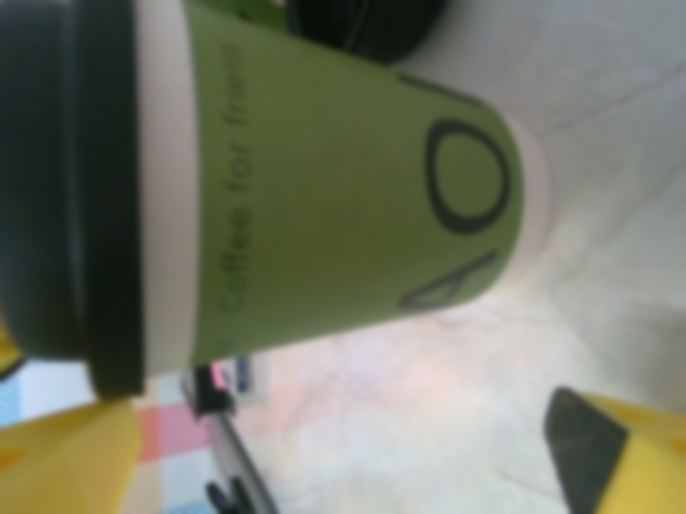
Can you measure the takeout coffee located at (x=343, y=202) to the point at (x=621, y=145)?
Straight line: 7.0 cm.

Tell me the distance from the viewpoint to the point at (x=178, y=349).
7.3 cm, roughly.

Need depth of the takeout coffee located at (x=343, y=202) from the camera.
I'd say 7.8 cm.

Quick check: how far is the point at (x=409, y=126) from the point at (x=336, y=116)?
I'd say 1.8 cm.

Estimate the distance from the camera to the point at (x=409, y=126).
About 8.8 cm.

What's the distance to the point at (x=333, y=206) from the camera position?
The point at (x=333, y=206) sits about 7.7 cm away.

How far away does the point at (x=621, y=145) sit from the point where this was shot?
Depth: 9.8 cm.

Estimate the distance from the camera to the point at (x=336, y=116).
Around 7.8 cm.

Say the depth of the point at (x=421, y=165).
About 8.8 cm from the camera.

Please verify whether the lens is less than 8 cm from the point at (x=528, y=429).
Nope

